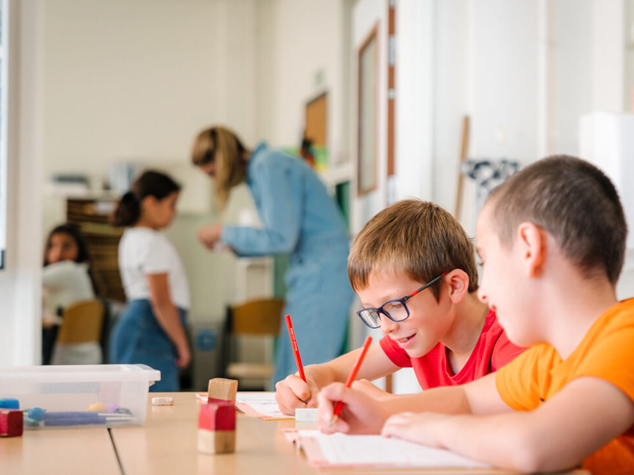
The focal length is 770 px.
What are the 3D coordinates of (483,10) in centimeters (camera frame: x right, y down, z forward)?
(59, -80, 270)

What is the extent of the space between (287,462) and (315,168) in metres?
3.78

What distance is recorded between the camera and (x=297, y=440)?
3.11 ft

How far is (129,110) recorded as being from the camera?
6019 millimetres

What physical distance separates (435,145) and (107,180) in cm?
374

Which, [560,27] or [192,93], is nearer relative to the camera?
[560,27]

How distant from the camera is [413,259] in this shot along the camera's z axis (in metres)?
1.33

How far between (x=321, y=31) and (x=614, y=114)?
9.60 feet

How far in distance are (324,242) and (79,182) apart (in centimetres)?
322

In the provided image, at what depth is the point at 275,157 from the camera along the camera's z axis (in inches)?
122

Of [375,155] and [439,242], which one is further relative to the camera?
[375,155]

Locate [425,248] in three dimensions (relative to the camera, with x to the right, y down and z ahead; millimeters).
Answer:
(191, 20, 1338)

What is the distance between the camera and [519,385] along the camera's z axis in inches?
41.2

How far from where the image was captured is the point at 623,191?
2186 millimetres

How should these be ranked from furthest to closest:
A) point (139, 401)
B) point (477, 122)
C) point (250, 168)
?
point (250, 168), point (477, 122), point (139, 401)

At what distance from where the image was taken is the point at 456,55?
276 centimetres

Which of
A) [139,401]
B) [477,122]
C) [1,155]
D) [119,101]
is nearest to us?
[139,401]

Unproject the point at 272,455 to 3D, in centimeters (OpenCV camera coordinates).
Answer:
(-5, 26, 90)

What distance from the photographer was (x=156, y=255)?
3.38 meters

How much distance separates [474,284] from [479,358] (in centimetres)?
16

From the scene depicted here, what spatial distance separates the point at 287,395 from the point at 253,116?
5.03 m

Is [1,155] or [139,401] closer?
[139,401]

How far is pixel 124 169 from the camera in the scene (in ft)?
19.1
